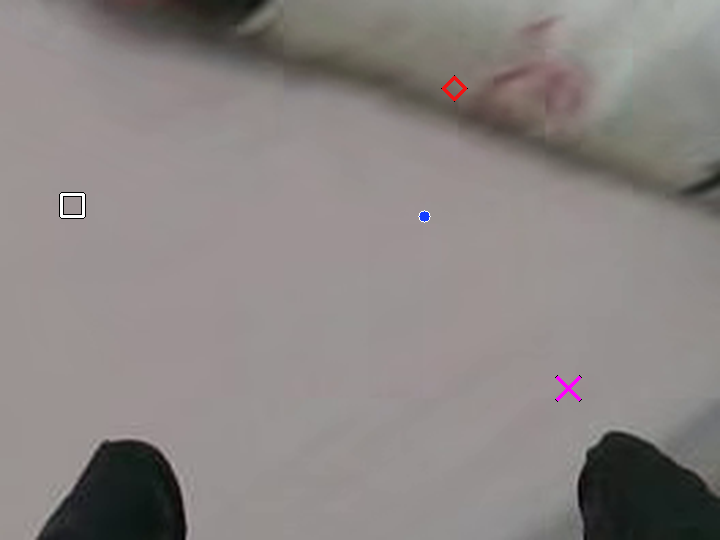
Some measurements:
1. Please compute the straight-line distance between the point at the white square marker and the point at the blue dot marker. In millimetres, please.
160 millimeters.
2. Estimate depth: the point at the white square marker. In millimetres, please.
506 millimeters.
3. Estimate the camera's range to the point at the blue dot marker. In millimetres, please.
513 millimeters.
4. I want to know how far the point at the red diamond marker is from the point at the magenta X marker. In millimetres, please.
155 millimeters.
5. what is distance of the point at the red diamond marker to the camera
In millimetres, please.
531 millimeters.
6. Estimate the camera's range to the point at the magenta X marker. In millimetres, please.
462 millimeters.
